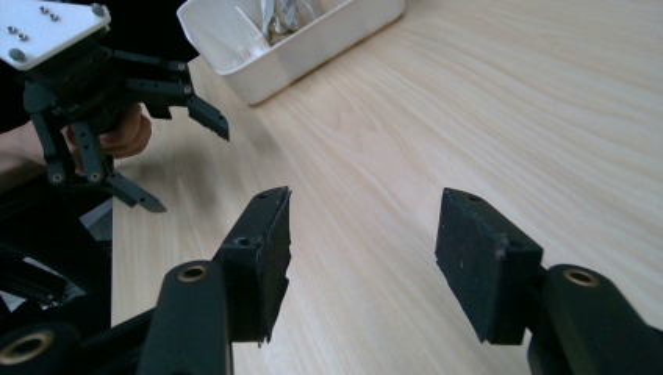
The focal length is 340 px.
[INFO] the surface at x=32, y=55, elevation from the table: 6.1 inches
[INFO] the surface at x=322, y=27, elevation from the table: 1.7 inches
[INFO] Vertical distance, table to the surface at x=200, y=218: 0.0 inches
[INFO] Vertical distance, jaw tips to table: 4.1 inches
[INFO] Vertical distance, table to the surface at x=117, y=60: 4.7 inches
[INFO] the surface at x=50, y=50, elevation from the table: 6.0 inches
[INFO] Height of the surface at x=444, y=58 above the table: 0.0 inches
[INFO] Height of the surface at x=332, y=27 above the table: 1.5 inches
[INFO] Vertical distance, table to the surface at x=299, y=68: 0.6 inches
